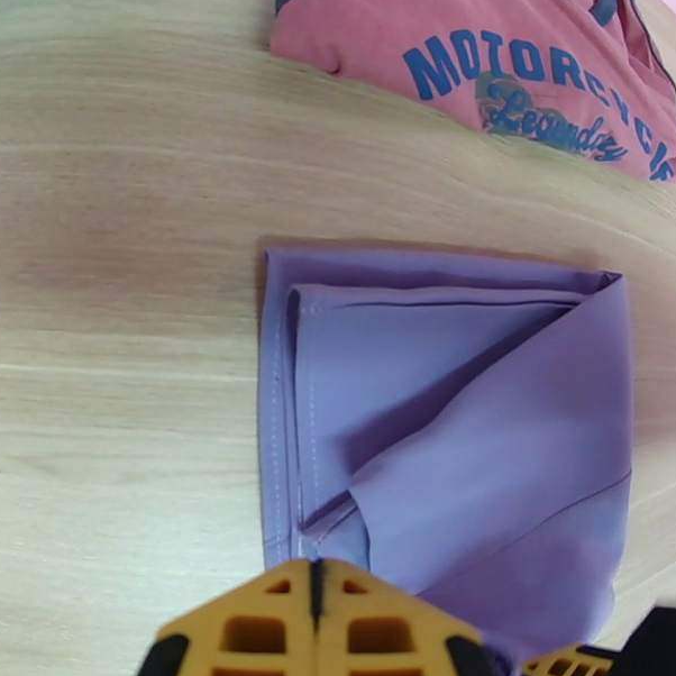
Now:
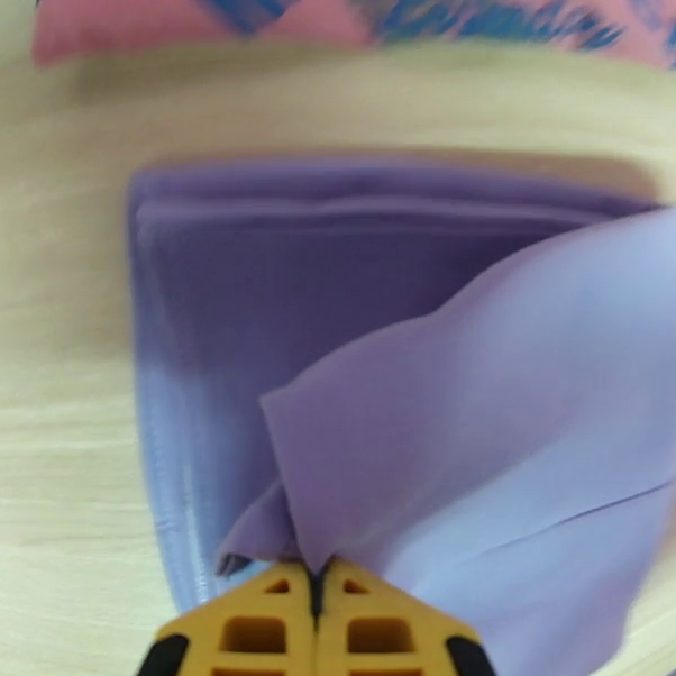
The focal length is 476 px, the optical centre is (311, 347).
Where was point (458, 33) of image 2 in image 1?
[536, 136]
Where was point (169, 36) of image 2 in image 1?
[376, 79]
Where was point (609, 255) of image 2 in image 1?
[600, 296]
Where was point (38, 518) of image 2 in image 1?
[150, 452]
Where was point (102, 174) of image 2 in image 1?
[294, 160]
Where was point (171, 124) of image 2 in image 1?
[352, 141]
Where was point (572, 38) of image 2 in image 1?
[594, 151]
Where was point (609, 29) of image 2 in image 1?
[618, 150]
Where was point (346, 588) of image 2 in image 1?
on the gripper
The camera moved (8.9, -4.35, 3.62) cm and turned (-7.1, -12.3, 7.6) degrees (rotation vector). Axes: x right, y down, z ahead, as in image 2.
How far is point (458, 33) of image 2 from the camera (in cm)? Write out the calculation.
Match in image 1: (536, 136)
Lens distortion: too large to triangulate
Depth by eye ≈ 12.4 cm
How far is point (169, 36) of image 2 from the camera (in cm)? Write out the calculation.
Match in image 1: (376, 79)
Lens distortion: too large to triangulate
Depth by eye ≈ 11.4 cm
